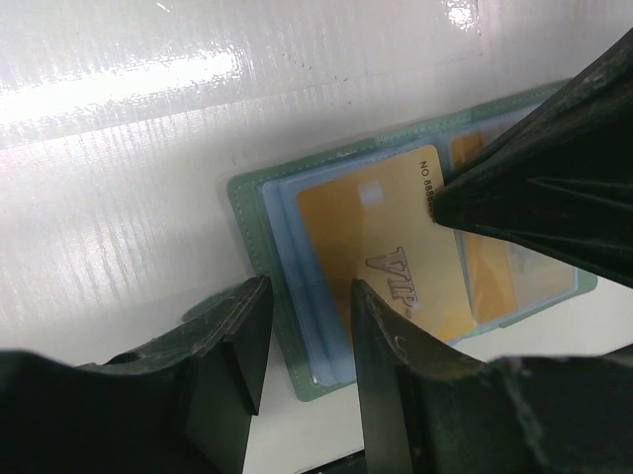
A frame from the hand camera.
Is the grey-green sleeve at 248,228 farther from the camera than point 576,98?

Yes

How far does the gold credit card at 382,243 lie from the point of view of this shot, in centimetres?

15.6 centimetres

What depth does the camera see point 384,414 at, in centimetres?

6.4 centimetres

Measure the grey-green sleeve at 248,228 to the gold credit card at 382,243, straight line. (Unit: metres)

0.053 metres

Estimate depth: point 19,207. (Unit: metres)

0.126 metres

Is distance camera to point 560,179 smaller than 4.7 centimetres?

No

